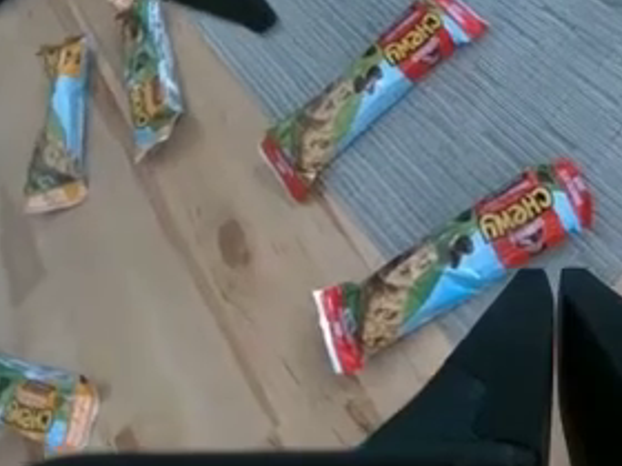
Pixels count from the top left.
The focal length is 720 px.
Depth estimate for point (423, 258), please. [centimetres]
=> Looks like 31.0 cm.
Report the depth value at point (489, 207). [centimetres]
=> Approximately 30.1 cm.
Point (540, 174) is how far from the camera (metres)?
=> That's 0.295 m.
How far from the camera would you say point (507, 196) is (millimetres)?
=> Depth: 298 mm.
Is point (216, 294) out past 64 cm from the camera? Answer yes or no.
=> no
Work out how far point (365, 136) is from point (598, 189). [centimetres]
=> I'd say 13.2 cm.
